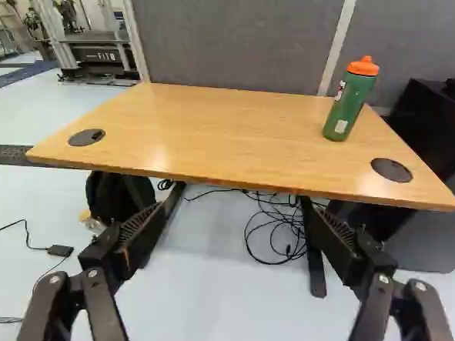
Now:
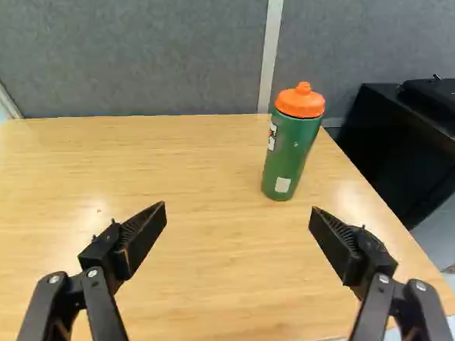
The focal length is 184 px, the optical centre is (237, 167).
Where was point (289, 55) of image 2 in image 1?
[351, 50]
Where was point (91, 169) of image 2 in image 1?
[208, 111]
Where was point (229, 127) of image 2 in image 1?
[295, 101]
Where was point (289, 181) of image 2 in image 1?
[346, 123]
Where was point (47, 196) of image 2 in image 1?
[187, 120]
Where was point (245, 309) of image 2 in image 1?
[315, 177]
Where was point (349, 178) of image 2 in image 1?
[389, 139]
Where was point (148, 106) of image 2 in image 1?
[235, 82]
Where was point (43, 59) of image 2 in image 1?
[177, 41]
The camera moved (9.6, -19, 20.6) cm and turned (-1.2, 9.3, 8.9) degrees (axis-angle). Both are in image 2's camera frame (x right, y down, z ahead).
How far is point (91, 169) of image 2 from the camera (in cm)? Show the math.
Same point in image 1: (208, 111)
Lens distortion: small
Corrected for the turn = (208, 111) rotated by (1.2, -9.3, -8.9) degrees = (167, 112)
Shift in x = 167 − 91 = 76 px
Pixels from centre = 167 − 237 = -70 px
Depth = (focal length × move right − pixels from centre × move ahead) ÷ shift = (184 × 9.6 − (-70) × 20.6) ÷ 76 = (1766.4 − (-1442)) ÷ 76 = 3208.4 ÷ 76 = 42.2 cm
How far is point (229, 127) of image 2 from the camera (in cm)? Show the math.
Same point in image 1: (295, 101)
Lens distortion: small
Corrected for the turn = (295, 101) rotated by (1.2, -9.3, -8.9) degrees = (253, 93)
Shift in y = 93 − 127 = -34 px
Pixels from centre = 93 − 167 = -74 px
Depth = (focal length × move down − pixels from centre × move ahead) ÷ shift = (184 × (-19) − (-74) × 20.6) ÷ (-34) = (-3496 − (-1524.4)) ÷ (-34) = -1971.6 ÷ (-34) = 58.0 cm
